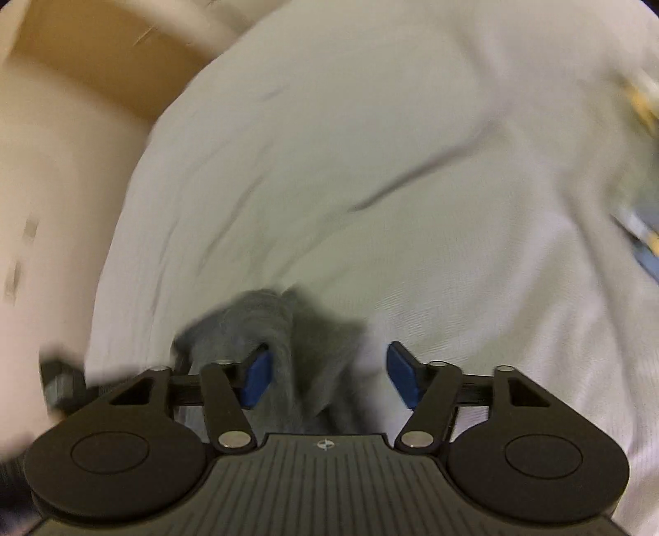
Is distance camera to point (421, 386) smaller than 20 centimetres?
Yes.
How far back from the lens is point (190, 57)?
147.3 centimetres.
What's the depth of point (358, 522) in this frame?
3.5 centimetres.
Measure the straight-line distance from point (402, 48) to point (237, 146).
30.9 centimetres.
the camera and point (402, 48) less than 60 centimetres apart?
Yes.
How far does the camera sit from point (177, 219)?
52.4 centimetres.
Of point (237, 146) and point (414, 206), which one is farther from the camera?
Point (237, 146).
